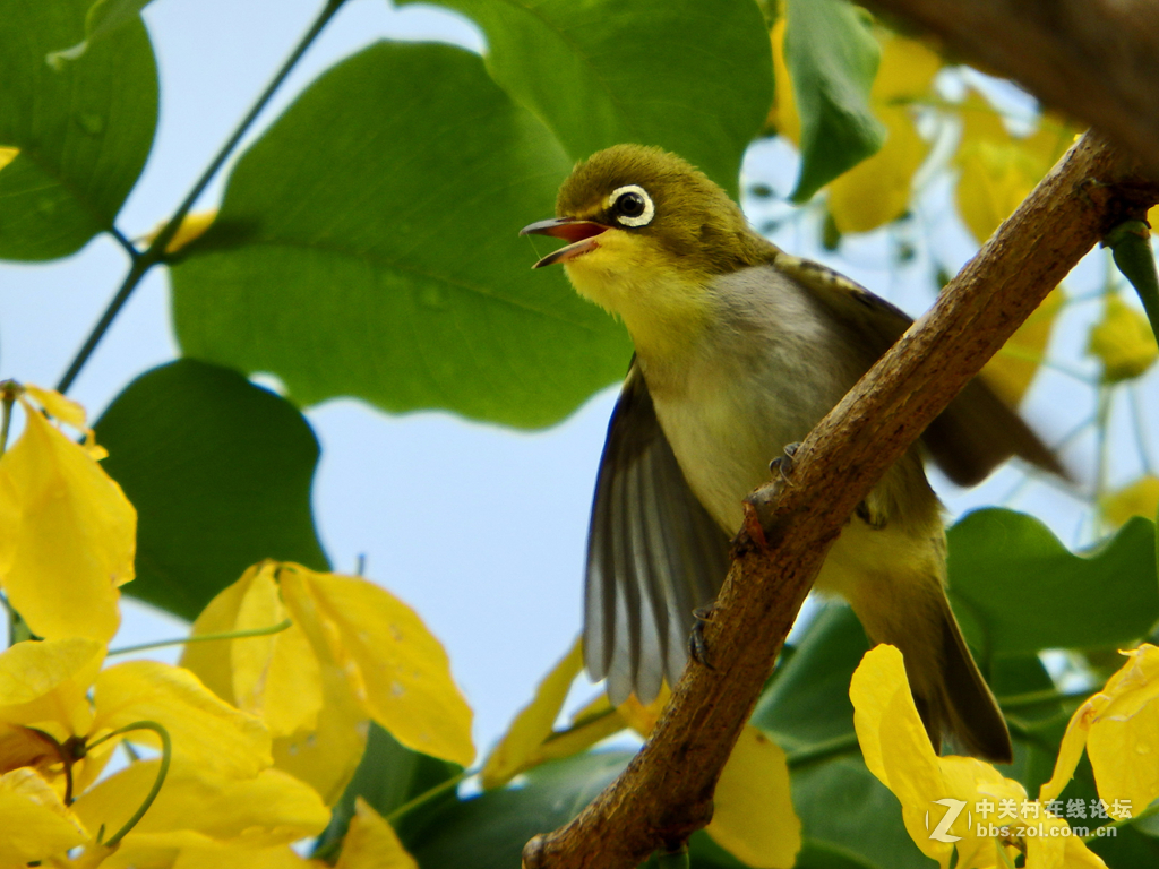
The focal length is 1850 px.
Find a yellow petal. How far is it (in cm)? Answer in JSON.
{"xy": [205, 807], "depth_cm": 21.2}
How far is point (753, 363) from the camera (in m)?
0.293
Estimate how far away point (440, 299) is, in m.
0.264
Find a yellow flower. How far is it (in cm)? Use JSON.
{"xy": [331, 671], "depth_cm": 23.8}
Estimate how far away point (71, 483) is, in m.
0.212
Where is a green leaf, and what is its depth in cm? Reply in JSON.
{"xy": [397, 251], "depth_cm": 26.0}
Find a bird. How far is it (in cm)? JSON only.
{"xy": [739, 418], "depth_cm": 28.9}
